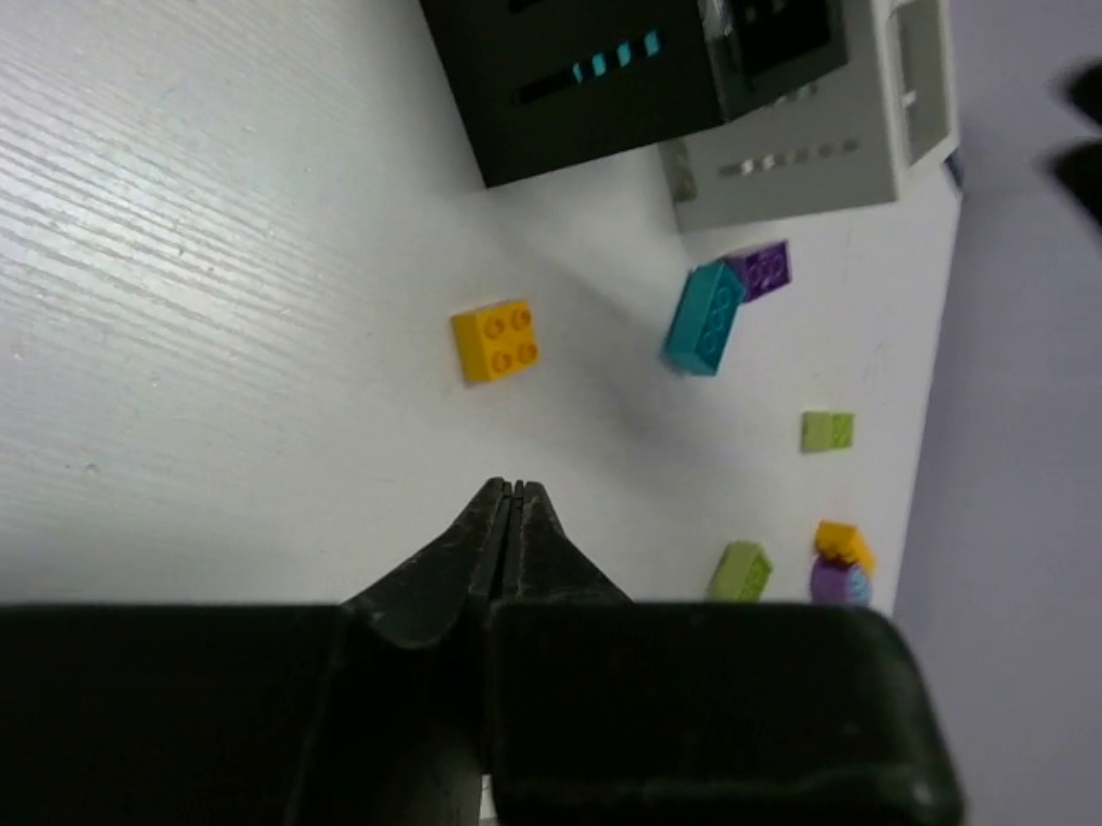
If a printed copy of the photo were rotated by 180 degrees twice, where would the white container @ <848, 141> be, left or right?
(A) left
(B) right
Answer: (B) right
If the two vertical halves of the frame changed places, would the purple lego @ <763, 271> be found to the left of the centre line?
(A) no
(B) yes
Answer: (B) yes
